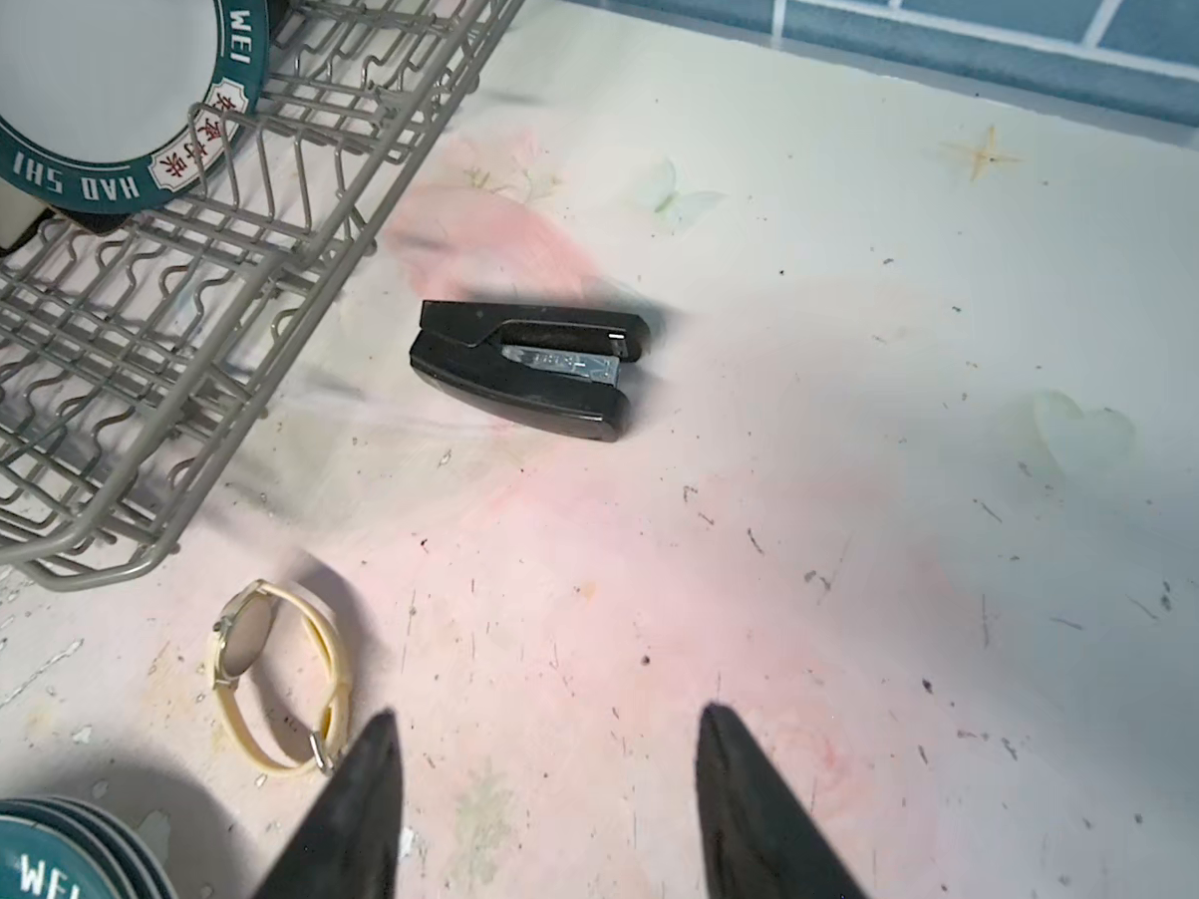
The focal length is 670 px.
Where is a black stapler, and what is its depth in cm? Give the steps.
Location: (526, 362)
Edge pixels: (413, 341), (617, 377)
Size in the image = √((617 - 413)² + (377 - 341)²) = 207 px
Actual size ≈ 9.2 cm
Depth = focal length · actual size / size in the image = 670 · 9.2 / 207 = 29.8 cm
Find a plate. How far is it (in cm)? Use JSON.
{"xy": [95, 54], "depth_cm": 35.5}
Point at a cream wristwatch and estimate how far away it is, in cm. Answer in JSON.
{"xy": [240, 632], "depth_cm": 26.7}
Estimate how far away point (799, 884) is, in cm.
6.3
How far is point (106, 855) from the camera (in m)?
0.229
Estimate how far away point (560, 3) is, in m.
0.439
